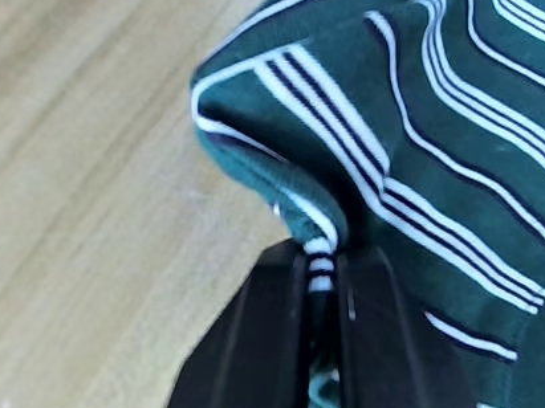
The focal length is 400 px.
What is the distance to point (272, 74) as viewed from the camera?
8.7 cm

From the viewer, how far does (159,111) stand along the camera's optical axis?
102mm

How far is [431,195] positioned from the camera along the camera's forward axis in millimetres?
107

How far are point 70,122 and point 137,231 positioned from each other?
3.0 cm

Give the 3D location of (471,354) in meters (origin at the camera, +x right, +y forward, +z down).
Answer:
(0.054, 0.106, 0.041)

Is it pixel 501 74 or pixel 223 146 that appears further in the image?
pixel 501 74

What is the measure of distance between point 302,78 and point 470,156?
57 mm

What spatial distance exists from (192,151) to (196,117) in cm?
1.4

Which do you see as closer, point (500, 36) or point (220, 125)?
point (220, 125)

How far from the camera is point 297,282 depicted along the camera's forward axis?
72 millimetres

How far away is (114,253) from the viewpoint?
3.73 inches

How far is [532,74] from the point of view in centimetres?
12.7

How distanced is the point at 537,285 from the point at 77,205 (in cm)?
12.7

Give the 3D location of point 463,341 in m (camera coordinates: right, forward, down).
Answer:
(0.051, 0.106, 0.037)

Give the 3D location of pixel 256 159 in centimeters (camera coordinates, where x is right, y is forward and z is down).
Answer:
(-0.3, 8.4, -0.9)

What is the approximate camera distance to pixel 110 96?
10.1 cm

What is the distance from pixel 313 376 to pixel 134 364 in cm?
4.2

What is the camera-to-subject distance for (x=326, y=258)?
81mm

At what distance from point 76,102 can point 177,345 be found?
63mm

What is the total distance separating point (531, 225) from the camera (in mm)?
118
